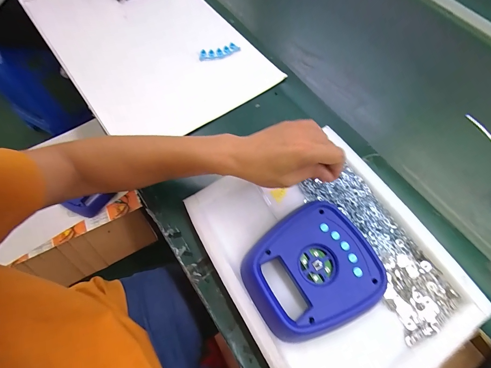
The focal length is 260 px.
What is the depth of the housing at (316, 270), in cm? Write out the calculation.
Opposite edges: (256, 307), (365, 238)
Physical span ≈ 18.0 cm
Span in the image = √((365 - 256)² + (307 - 238)²) = 129 px
Distance from the camera = focal length · physical span / span in the image = 260 · 18.0 / 129 = 36.3 cm
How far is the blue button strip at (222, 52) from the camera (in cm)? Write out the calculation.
Opposite edges: (198, 57), (239, 47)
Physical span ≈ 9.8 cm
Span in the image = √((239 - 198)² + (57 - 47)²) = 42 px
Distance from the camera = focal length · physical span / span in the image = 260 · 9.8 / 42 = 60.7 cm
